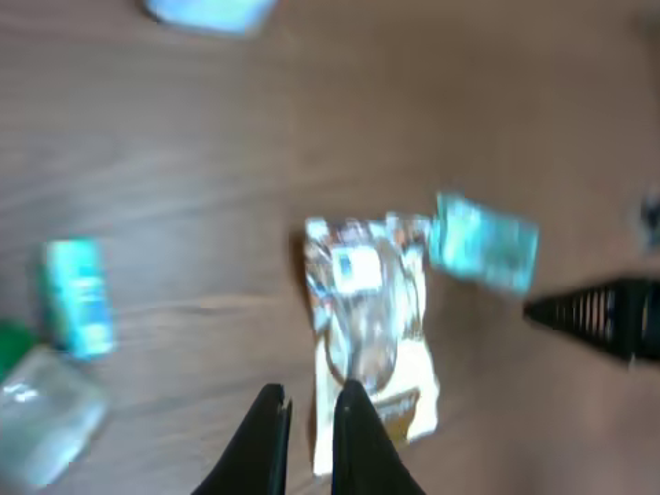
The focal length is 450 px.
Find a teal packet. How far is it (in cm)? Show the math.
Location: (73, 266)
Edges: (67, 240), (87, 358)
Size in pixels = √((87 − 67)² + (358 − 240)²) = 120 px
Physical size ≈ 7.4 cm
Depth = focal length × physical size / size in pixels = 450 × 7.4 / 120 = 27.8 cm
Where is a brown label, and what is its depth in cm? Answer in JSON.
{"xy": [396, 407], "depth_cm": 42.7}
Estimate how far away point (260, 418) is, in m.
0.076
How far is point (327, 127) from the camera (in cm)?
45.4
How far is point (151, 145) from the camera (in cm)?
36.3
